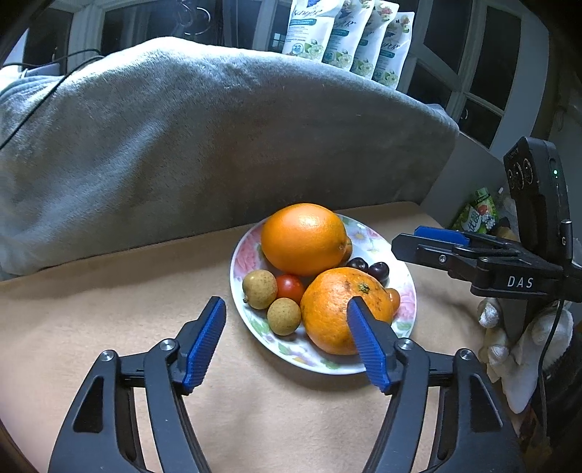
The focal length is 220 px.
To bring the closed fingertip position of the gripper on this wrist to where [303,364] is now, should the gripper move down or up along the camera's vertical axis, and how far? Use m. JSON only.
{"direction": "down", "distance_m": 0.048}

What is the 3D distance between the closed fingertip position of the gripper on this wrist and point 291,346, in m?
0.05

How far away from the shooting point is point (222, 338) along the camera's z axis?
6.50 inches

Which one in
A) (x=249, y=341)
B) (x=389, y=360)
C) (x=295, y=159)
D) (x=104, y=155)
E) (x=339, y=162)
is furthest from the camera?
(x=339, y=162)

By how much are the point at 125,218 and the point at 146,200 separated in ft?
0.08

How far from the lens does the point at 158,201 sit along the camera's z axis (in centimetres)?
15.8

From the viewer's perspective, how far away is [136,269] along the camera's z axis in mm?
183

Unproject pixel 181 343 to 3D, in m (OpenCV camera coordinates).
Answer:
(-0.041, 0.039, 0.073)

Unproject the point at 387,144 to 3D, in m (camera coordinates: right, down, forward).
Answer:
(0.127, -0.123, 0.244)

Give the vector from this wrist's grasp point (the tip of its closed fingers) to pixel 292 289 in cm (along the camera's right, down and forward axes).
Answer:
(0.5, 0.3, 4.5)

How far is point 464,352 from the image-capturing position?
0.196 ft

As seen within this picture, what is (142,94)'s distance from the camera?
0.11m

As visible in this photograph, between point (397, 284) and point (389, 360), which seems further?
point (397, 284)

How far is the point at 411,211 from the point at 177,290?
37.6 cm

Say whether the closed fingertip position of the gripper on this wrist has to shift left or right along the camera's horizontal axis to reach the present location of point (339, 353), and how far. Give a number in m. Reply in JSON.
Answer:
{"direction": "right", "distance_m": 0.037}

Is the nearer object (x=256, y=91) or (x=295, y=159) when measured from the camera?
(x=256, y=91)

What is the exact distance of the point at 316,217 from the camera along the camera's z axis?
0.17 meters

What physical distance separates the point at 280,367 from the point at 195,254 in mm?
131

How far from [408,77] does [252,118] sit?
1.38 m

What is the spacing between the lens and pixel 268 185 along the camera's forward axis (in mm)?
212

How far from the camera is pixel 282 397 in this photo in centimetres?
13.9

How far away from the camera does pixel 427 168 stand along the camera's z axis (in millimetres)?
314

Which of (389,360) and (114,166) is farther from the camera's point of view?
(114,166)

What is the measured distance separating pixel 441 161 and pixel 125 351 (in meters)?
0.51

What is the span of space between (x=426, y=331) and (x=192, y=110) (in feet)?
0.97

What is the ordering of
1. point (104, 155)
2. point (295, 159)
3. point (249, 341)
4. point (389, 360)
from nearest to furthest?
point (389, 360)
point (104, 155)
point (249, 341)
point (295, 159)

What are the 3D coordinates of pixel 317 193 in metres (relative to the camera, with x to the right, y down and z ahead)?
(0.035, -0.056, 0.254)
